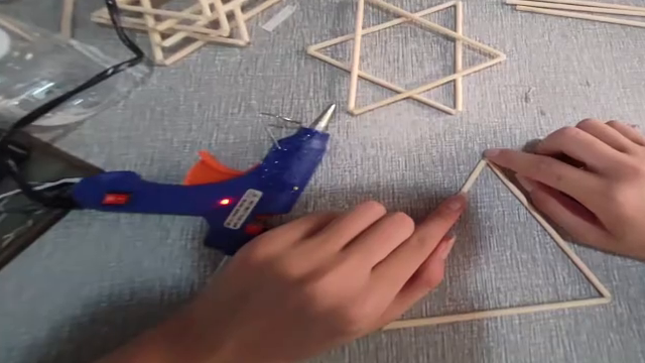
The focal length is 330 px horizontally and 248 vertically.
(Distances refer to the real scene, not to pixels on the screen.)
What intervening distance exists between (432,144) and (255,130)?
0.400ft

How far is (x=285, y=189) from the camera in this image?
0.244m

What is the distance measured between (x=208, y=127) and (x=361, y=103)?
0.104m

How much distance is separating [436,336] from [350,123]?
0.619 ft

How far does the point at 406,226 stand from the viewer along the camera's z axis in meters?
0.202

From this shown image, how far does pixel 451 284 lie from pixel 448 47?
8.69 inches

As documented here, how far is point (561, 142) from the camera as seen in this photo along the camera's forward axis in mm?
162

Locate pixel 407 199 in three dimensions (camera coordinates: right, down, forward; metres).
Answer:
(0.052, 0.019, 0.234)

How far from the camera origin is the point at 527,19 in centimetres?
20.0

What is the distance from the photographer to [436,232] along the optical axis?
202mm

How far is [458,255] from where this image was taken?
221mm

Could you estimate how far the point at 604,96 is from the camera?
0.179 m

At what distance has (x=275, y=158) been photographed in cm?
24.2

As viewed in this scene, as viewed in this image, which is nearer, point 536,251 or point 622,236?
point 622,236

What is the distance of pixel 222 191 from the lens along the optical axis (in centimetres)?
25.4

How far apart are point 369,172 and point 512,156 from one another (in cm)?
10.0

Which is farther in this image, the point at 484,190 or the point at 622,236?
the point at 484,190

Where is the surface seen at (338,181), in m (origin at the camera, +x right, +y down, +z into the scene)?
(0.009, 0.000, 0.252)

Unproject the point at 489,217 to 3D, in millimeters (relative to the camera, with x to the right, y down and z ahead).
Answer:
(103, 38, 214)

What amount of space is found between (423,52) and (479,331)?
253mm
